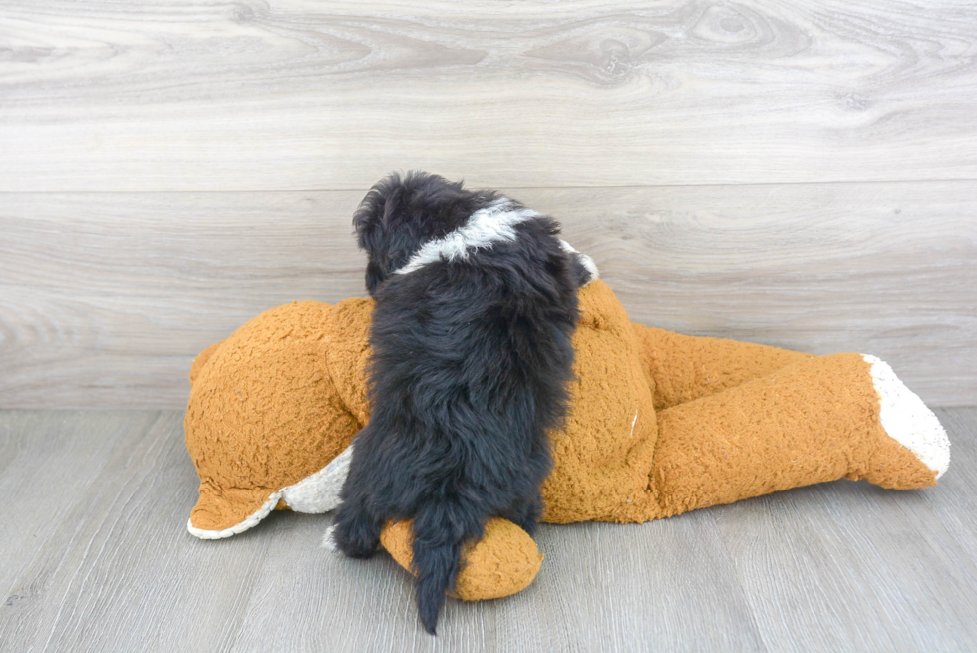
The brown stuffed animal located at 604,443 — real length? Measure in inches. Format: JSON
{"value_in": 23.6}
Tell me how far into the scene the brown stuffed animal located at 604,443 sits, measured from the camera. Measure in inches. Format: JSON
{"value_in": 29.6}
